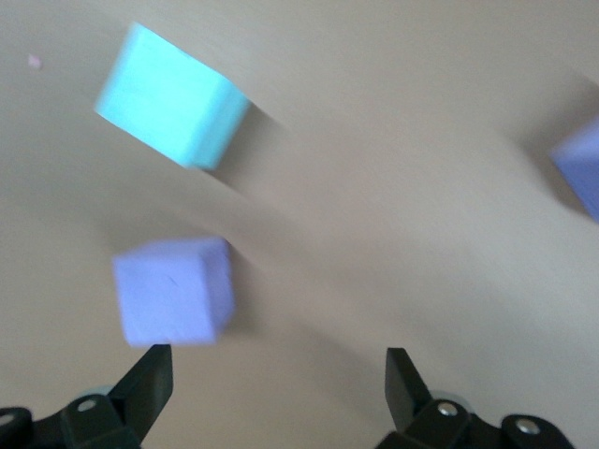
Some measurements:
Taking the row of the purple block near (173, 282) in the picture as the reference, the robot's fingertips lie below it.
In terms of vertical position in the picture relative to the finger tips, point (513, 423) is further down.
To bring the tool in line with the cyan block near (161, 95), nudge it left.
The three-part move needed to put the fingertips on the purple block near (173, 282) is 72 millimetres to the left, 22 millimetres up and 69 millimetres forward.
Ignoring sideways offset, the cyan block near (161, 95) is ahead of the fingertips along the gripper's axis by 58 millimetres.
